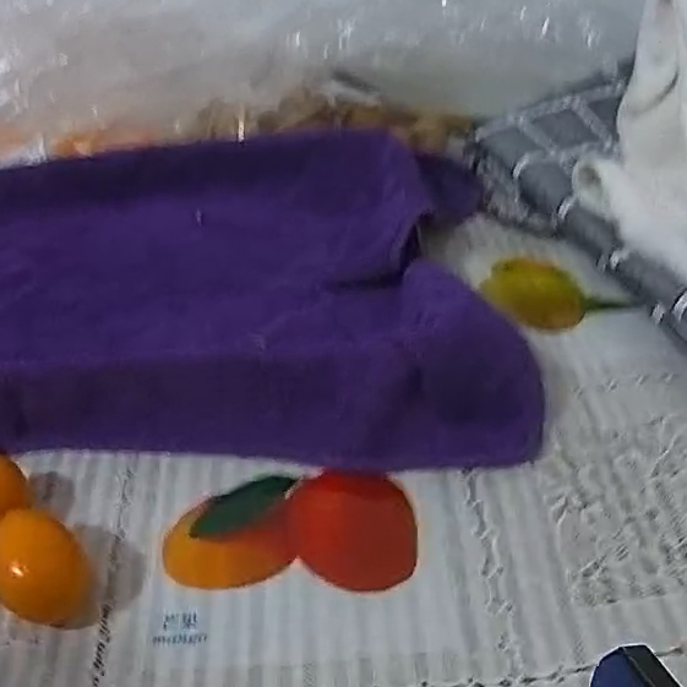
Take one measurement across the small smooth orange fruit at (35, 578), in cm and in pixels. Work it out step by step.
Actual size: about 3.3 cm
Edge pixels: (24, 619), (52, 517)
Apparent size = sqrt((52 - 24)^2 + (619 - 517)^2) = 106 px
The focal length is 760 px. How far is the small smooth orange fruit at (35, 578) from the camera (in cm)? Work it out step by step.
Depth = focal length * actual size / apparent size = 760 * 3.3 / 106 = 23.7 cm
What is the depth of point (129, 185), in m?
0.421
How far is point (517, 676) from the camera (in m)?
0.199
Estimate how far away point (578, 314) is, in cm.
31.8
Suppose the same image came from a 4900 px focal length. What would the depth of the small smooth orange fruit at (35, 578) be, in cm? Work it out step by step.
Depth = focal length * actual size / apparent size = 4900 * 3.3 / 106 = 152.5 cm
